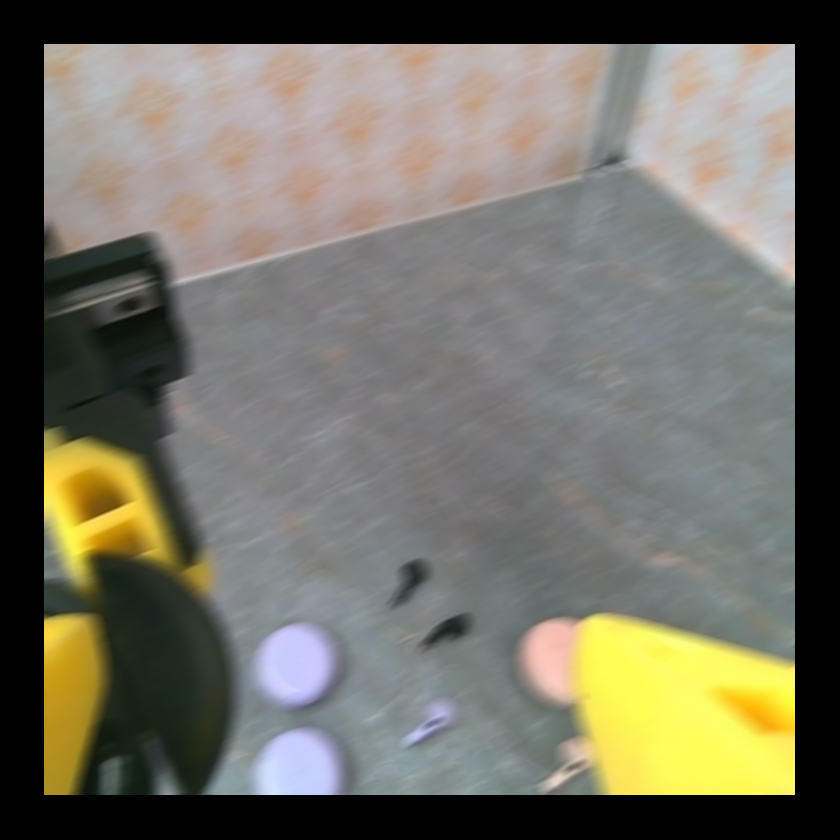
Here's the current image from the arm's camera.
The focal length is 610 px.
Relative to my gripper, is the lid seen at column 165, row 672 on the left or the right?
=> Left, no doubt.
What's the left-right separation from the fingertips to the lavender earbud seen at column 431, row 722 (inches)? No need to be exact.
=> Approximately 2 in right.
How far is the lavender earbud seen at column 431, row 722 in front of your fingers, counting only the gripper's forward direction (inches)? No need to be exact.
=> 7 in ahead.
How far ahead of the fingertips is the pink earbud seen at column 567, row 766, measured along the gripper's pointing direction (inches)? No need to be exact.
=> Roughly 6 in.
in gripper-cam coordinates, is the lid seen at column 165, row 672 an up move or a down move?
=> Down, in its own frame.
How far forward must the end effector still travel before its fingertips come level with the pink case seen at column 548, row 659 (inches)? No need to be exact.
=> The pink case seen at column 548, row 659: 8 in.
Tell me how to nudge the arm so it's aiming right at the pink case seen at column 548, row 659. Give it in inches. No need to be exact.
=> 5 in right and 8 in down, then it's aligned.
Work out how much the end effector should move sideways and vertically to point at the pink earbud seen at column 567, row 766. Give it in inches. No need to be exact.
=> The move is 5 in right and 10 in down.
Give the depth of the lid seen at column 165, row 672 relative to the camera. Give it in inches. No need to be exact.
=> The camera is 4 in from the lid seen at column 165, row 672.
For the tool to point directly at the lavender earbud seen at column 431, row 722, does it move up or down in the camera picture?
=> Down.
